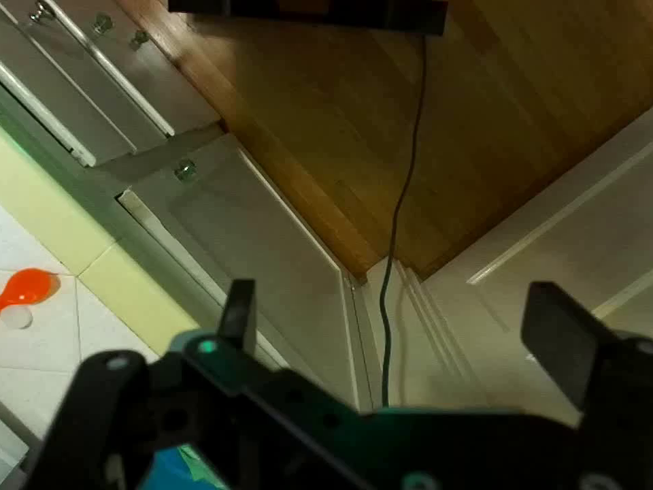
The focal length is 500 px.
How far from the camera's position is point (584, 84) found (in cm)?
137.9

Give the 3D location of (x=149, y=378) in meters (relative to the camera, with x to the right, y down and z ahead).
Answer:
(-0.039, 0.029, 0.107)

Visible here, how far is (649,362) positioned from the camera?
115mm

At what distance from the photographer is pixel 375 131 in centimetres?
139.4

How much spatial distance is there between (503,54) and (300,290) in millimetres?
864

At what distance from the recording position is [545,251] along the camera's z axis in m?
1.220

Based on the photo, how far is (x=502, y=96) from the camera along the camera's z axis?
4.526 feet

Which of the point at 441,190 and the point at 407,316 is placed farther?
the point at 441,190

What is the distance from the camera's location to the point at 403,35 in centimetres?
131.9

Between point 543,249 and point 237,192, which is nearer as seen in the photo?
point 237,192

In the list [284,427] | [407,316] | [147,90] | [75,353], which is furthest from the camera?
[407,316]

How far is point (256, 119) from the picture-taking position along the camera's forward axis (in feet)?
4.503

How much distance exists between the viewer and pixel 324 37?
1.312 metres

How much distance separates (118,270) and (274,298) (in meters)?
0.372

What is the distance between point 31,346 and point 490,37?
1284 mm

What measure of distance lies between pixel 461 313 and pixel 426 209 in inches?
13.80

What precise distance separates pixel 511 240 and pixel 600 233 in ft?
0.884

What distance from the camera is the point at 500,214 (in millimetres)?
1482

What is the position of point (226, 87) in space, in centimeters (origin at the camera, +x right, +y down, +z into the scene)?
(-27.2, -42.8, 134.3)

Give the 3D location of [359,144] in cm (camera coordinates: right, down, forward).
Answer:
(9.0, -28.0, 140.3)

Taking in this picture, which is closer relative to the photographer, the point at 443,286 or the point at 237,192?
the point at 237,192

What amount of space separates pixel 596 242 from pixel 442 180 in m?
0.455

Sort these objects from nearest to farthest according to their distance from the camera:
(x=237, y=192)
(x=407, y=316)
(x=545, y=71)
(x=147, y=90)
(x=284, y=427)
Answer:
(x=284, y=427) → (x=147, y=90) → (x=237, y=192) → (x=407, y=316) → (x=545, y=71)
